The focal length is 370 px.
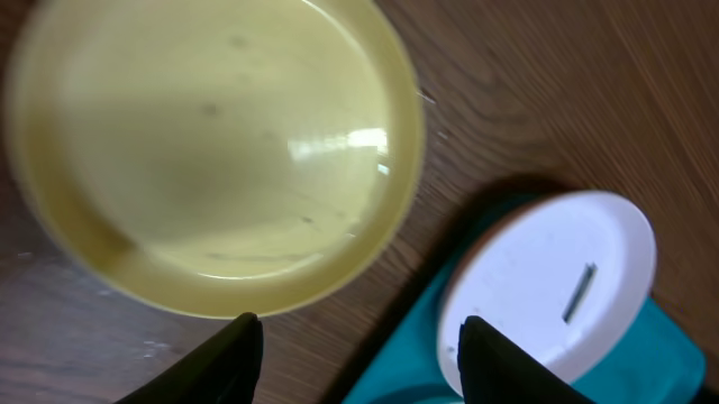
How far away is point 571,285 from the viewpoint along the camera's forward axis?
0.297 meters

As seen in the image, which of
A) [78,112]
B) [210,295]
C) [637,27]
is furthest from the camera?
[637,27]

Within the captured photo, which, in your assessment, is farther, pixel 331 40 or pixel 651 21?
pixel 651 21

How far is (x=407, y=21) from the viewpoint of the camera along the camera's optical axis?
20.7cm

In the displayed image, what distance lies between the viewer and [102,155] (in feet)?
0.574

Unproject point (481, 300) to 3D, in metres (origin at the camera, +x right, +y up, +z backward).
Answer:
(0.090, -0.072, -0.271)

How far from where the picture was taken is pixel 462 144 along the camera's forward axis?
24.2 cm

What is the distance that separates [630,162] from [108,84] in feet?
1.214

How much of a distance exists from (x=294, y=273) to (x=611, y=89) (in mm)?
268

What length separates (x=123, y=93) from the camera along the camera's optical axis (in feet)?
0.563

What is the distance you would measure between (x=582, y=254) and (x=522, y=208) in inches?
3.81

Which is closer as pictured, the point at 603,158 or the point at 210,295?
the point at 210,295

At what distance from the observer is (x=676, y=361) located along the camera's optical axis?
412 mm

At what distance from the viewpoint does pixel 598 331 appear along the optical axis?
30.7cm

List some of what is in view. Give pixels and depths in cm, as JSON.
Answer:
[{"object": "white plate", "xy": [549, 285], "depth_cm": 29.3}]

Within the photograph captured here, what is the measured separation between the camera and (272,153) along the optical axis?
0.202m

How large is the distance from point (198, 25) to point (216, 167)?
0.069 metres

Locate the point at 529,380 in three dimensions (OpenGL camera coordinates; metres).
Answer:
(0.029, -0.030, -0.062)
